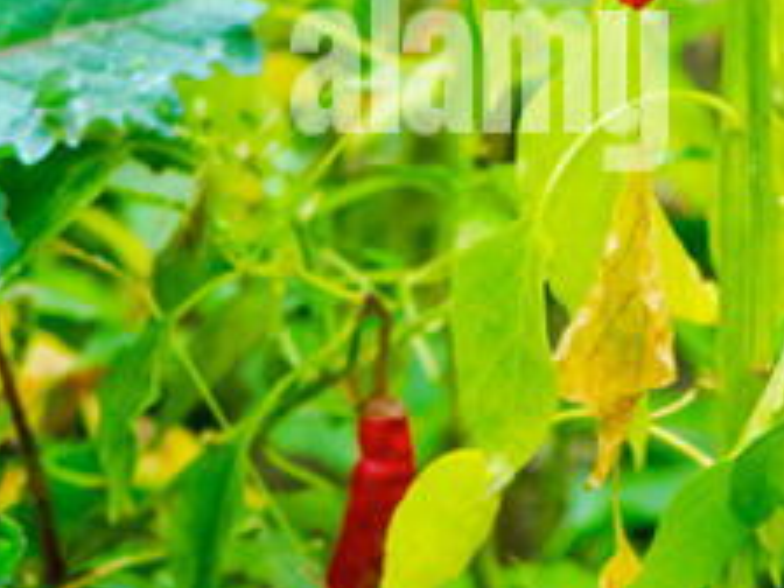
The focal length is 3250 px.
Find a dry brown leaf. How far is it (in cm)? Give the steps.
Position in the image: (621, 327)
Endpoints: (596, 477), (642, 176)
Span in pixels = √((642 - 596)² + (477 - 176)²) = 304 px
Actual span ≈ 7.0 cm
Depth = focal length × actual span / span in pixels = 3250 × 7.0 / 304 = 74.8 cm
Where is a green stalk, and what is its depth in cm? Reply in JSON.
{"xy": [740, 313], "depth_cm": 80.2}
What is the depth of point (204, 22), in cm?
88.5
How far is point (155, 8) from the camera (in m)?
0.893
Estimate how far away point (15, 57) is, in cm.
88.5
